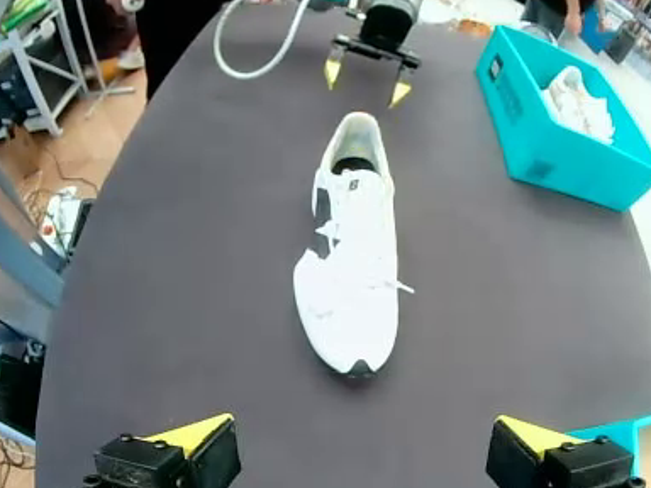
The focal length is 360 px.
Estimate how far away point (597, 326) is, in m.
0.466
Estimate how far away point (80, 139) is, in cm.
131.2
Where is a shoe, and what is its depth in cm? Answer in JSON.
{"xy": [346, 283], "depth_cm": 34.5}
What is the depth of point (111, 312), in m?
0.348
